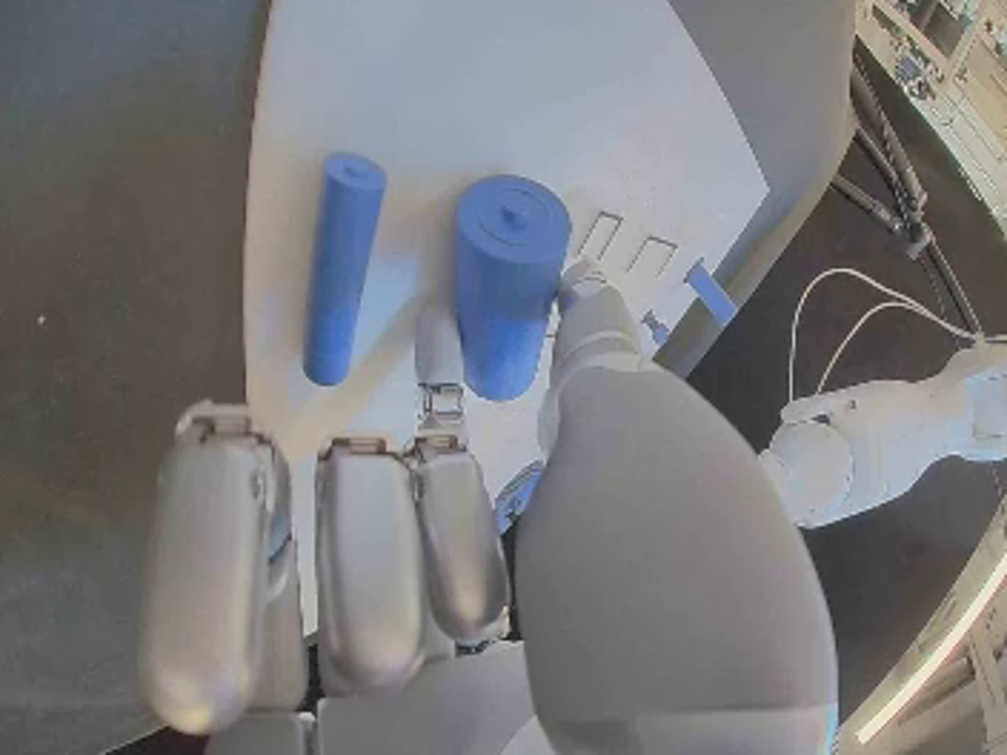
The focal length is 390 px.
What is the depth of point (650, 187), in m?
0.164
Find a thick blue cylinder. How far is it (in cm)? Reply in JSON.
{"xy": [350, 207], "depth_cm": 7.0}
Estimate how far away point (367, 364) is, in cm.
12.7
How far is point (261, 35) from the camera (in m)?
0.049
